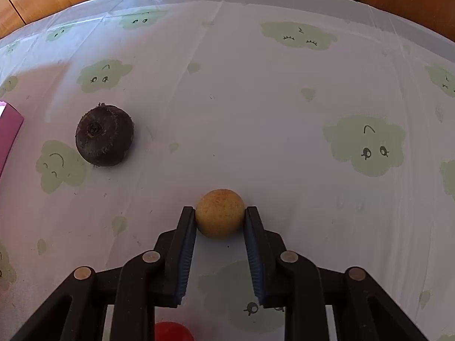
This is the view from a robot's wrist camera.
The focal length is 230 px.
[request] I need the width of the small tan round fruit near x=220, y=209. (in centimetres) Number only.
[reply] 2.5
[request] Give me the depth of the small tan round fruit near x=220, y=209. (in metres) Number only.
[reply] 0.110
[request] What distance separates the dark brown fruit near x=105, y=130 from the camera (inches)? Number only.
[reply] 5.4
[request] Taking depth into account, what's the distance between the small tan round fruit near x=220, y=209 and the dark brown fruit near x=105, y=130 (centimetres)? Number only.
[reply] 9.1
